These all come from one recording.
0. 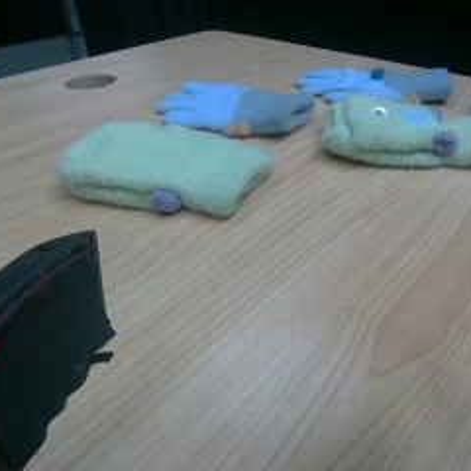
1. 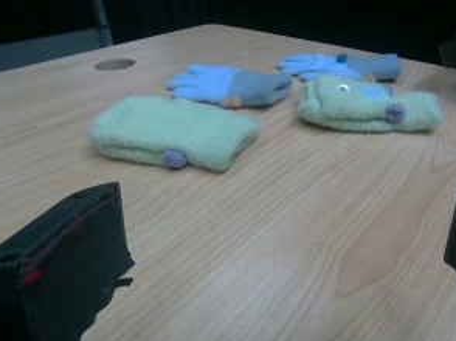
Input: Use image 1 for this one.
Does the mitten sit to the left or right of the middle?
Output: left
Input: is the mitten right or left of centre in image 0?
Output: left
